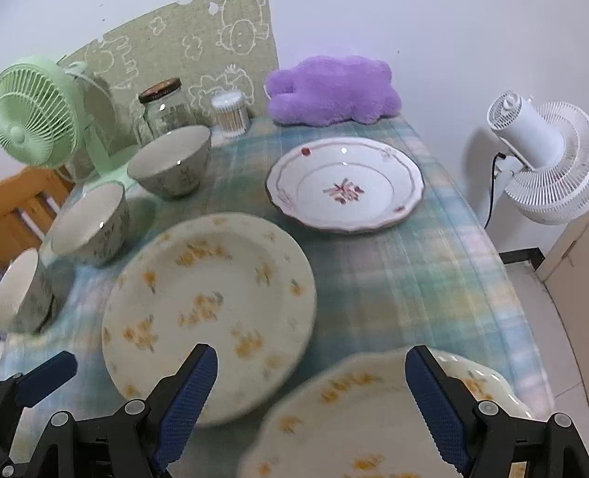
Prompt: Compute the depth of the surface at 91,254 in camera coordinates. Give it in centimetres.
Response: 27.3 centimetres

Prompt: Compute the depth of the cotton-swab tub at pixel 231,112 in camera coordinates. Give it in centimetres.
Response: 44.9 centimetres

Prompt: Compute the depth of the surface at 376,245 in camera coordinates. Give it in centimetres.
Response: 28.2 centimetres

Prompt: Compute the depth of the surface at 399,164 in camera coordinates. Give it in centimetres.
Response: 32.7 centimetres

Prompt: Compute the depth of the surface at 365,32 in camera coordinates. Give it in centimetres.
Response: 41.7 centimetres

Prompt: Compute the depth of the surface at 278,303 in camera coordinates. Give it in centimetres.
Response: 22.4 centimetres

